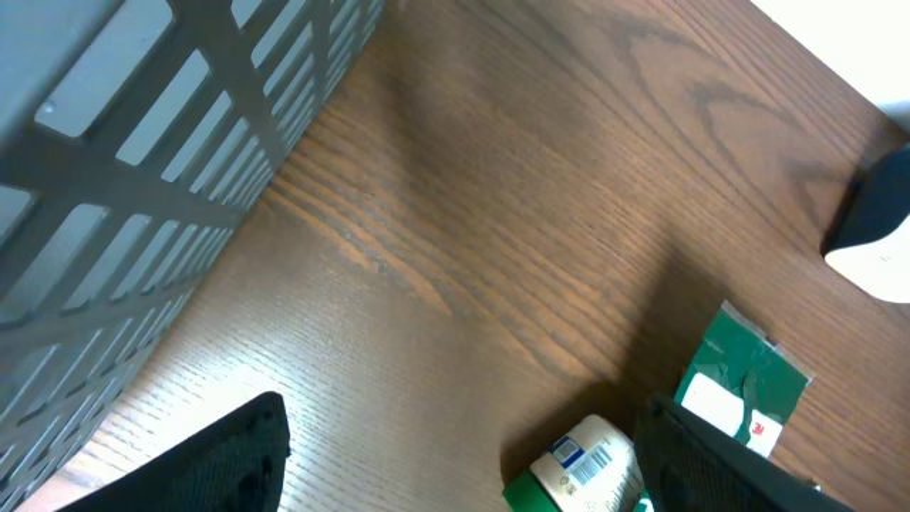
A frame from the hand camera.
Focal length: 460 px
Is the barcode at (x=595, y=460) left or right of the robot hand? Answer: Hmm, right.
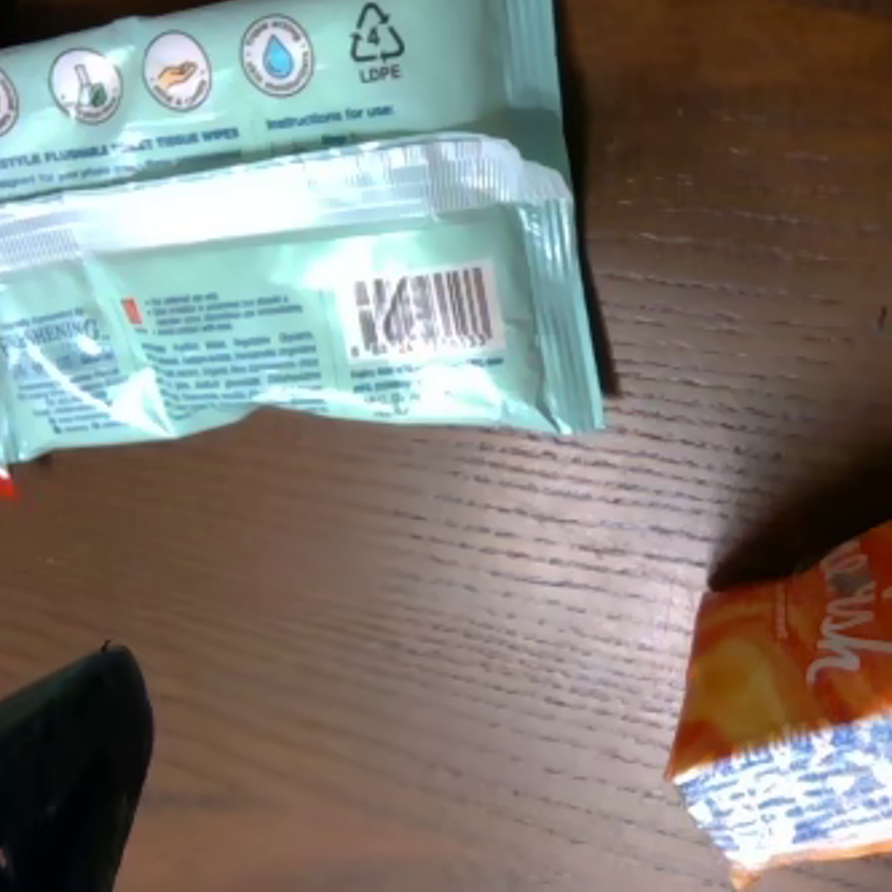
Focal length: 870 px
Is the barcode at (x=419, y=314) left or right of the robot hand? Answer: Hmm, left.
